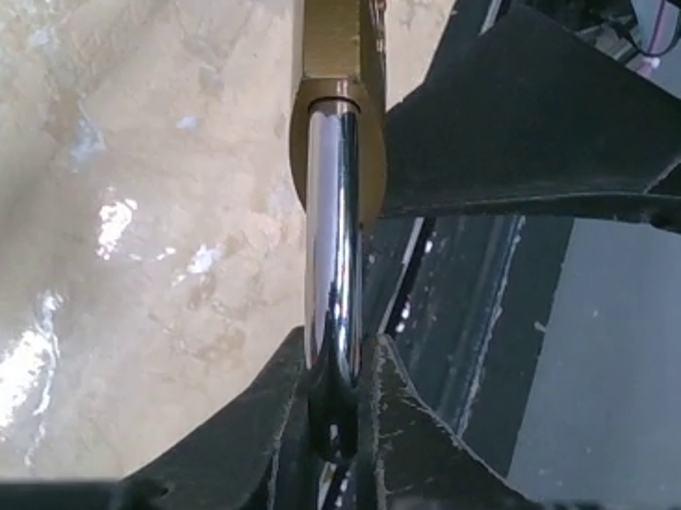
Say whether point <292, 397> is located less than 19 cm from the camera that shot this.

Yes.

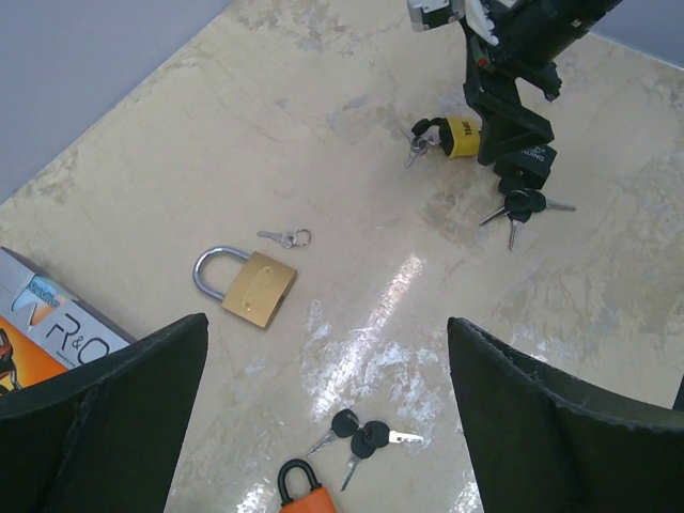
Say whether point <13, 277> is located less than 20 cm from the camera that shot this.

No.

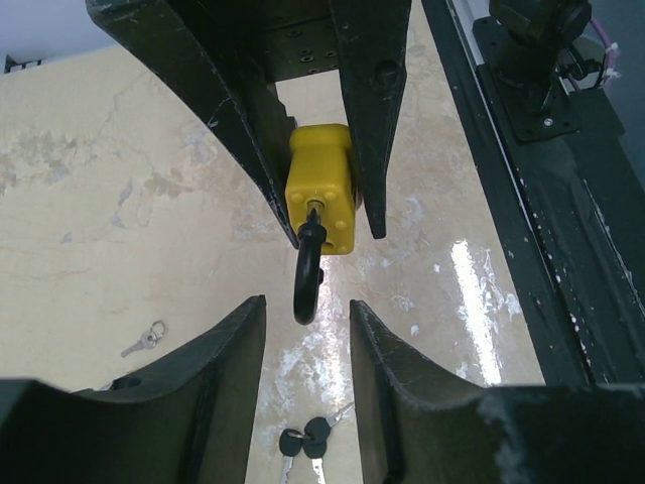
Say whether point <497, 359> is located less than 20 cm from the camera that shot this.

No.

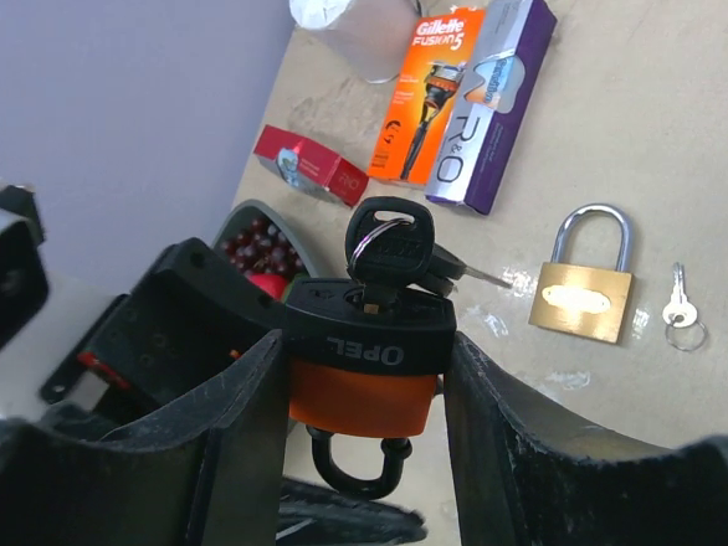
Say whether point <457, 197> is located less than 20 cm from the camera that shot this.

No.

